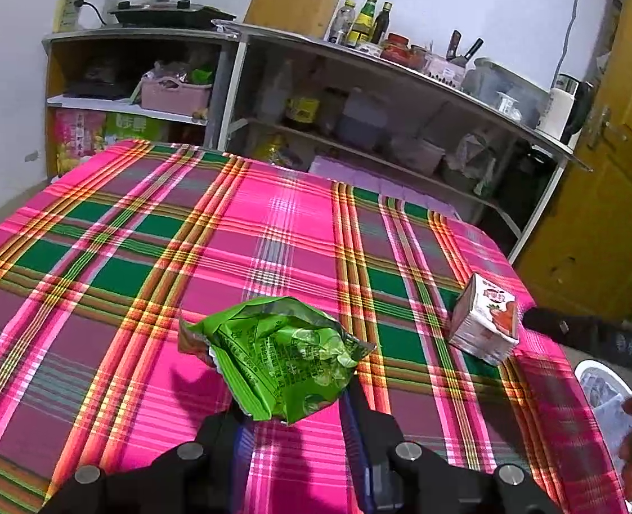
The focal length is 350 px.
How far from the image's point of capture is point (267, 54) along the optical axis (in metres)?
1.138

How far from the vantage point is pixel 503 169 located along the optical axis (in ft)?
4.131

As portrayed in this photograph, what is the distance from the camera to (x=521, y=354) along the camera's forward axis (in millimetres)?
277

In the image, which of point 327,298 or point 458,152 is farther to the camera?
point 458,152

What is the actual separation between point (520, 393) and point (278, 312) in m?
0.240

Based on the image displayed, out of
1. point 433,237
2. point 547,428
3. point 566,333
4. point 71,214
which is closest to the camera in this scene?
point 566,333

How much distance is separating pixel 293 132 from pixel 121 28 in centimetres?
71.1

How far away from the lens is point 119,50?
91.4 centimetres

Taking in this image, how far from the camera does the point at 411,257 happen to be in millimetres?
367

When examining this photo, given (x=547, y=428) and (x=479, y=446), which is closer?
(x=479, y=446)

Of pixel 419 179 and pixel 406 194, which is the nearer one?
pixel 406 194

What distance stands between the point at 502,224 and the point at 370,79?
72.8 cm

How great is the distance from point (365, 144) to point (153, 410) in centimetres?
119.7

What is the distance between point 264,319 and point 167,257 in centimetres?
17.6

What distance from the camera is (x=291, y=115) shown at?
1180 mm

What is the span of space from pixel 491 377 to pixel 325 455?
16.3 cm

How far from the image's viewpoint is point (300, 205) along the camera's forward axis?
1.279ft

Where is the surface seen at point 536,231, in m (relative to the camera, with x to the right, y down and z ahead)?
(0.813, -0.117, 1.095)

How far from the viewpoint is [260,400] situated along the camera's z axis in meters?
0.091

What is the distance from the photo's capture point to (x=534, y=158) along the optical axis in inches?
48.17

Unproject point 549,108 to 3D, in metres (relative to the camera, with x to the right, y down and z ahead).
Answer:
(0.712, -0.475, 0.811)

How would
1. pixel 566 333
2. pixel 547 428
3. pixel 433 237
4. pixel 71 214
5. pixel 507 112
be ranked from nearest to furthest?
pixel 566 333 → pixel 547 428 → pixel 71 214 → pixel 433 237 → pixel 507 112

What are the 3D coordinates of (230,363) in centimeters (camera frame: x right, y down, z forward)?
(-2.5, 3.1, 9.6)
